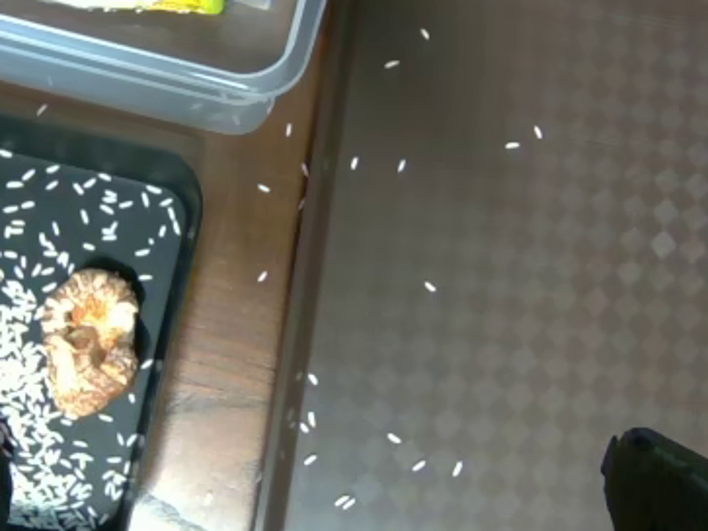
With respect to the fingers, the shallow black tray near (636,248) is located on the right.
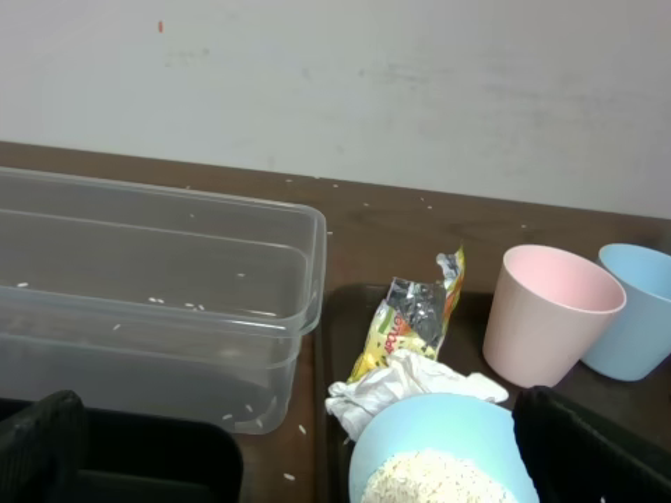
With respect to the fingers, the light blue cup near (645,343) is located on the right.
